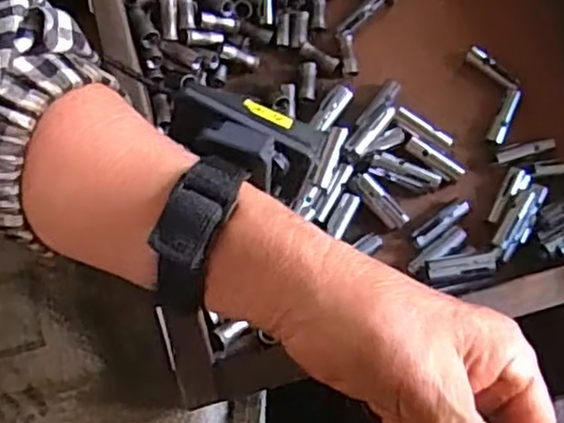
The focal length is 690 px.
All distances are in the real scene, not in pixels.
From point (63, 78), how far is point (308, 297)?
0.140 m

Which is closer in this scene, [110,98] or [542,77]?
[110,98]

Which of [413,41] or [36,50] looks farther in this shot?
[413,41]

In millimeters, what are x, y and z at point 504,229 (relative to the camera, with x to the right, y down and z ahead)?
(123, 10, 381)

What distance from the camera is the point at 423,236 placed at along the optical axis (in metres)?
0.388

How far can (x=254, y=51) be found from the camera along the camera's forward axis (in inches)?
16.53

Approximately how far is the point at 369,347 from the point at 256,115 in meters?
0.122

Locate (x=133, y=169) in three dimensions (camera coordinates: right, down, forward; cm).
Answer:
(-6.2, -1.8, 28.6)

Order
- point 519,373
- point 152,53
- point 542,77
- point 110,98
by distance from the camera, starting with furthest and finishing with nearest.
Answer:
point 542,77 → point 152,53 → point 110,98 → point 519,373

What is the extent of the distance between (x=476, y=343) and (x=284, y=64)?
8.63 inches

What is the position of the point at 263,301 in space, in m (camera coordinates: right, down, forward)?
(-0.008, 0.036, 0.282)

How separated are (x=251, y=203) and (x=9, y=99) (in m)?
0.109

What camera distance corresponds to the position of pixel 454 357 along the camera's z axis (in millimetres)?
261

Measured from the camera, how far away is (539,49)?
0.444 meters

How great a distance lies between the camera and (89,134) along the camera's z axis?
0.288m

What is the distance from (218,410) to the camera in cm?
39.8

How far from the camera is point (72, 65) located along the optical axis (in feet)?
0.998

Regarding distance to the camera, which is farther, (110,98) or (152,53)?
(152,53)

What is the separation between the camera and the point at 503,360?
273 millimetres

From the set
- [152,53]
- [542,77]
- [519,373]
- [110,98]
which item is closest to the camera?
[519,373]

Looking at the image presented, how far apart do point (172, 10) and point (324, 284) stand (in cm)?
20.6

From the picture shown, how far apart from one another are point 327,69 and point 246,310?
0.607 feet

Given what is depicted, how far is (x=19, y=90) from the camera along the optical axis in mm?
285
